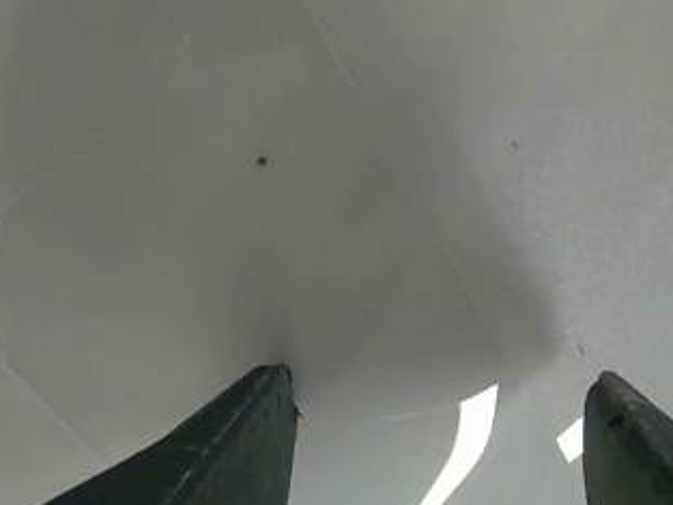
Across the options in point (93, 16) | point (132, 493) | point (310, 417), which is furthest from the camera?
point (310, 417)

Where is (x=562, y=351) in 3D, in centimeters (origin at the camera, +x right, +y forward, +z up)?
(3.9, 15.8, -1.7)

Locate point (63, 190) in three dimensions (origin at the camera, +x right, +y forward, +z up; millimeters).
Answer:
(-39, 140, 9)

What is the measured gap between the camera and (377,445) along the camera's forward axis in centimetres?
15.9

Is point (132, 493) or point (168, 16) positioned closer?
point (132, 493)

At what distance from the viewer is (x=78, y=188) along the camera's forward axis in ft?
0.459

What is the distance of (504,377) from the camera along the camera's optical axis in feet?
0.519

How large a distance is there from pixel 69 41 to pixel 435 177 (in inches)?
2.23

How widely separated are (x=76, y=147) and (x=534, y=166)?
0.070 metres

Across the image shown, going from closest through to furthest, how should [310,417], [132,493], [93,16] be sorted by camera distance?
[132,493], [93,16], [310,417]

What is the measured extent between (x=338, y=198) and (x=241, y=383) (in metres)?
0.032

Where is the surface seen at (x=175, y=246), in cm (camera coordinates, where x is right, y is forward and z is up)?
(-2.4, 14.4, 0.1)

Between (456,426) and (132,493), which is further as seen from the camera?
(456,426)

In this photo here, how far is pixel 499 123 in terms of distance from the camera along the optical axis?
0.475 feet

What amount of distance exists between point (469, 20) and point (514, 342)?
0.178 ft

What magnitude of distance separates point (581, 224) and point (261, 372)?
5.8 centimetres

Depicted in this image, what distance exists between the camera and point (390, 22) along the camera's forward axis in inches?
5.44

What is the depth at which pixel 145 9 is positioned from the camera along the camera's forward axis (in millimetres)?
134

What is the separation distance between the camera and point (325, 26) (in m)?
0.137

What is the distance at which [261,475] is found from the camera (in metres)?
0.123

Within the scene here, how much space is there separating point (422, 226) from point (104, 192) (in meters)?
0.048

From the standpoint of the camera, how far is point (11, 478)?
0.500 feet
